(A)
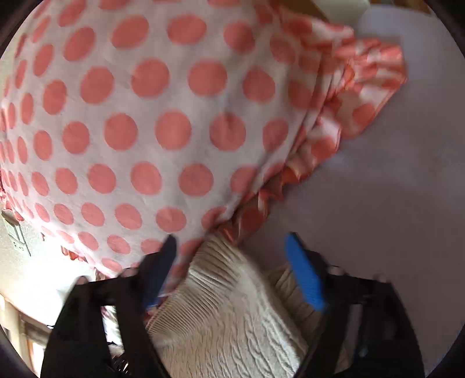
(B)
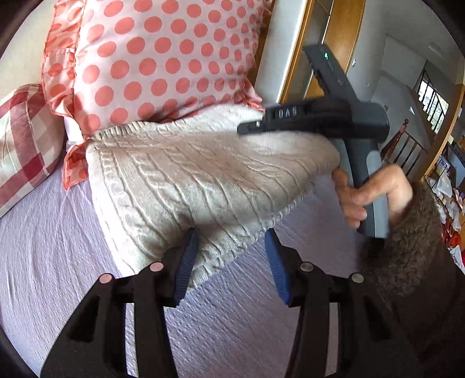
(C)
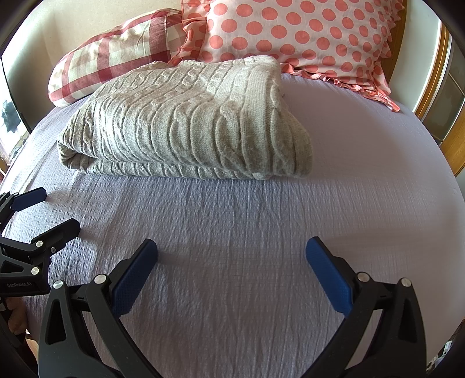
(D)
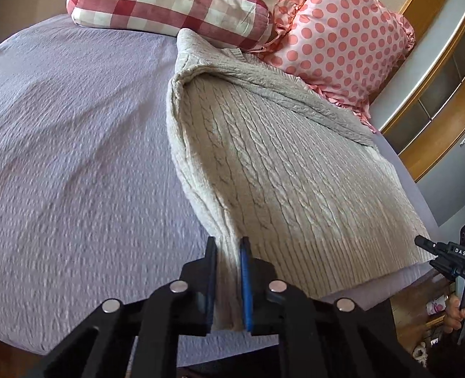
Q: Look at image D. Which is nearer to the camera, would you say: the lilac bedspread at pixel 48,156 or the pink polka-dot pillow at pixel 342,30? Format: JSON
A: {"estimate": "lilac bedspread"}
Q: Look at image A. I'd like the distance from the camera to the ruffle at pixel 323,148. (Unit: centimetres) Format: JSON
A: {"estimate_cm": 14.5}
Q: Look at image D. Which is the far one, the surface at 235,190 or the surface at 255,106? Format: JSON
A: {"estimate": "surface at 255,106"}
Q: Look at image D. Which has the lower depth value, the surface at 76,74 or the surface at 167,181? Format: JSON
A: {"estimate": "surface at 167,181"}
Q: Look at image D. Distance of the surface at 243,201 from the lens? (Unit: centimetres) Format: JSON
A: {"estimate_cm": 15.5}
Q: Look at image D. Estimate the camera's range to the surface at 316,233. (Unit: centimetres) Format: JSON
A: {"estimate_cm": 16.7}
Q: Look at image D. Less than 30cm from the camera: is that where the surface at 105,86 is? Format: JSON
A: {"estimate": true}
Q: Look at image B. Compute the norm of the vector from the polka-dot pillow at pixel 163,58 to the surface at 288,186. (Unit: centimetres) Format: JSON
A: {"estimate_cm": 25.7}
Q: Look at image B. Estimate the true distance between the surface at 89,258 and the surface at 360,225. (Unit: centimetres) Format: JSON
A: {"estimate_cm": 26.4}
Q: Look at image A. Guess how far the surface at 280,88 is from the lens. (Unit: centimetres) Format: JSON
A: {"estimate_cm": 11.9}
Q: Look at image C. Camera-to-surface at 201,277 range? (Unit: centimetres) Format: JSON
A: {"estimate_cm": 10.4}
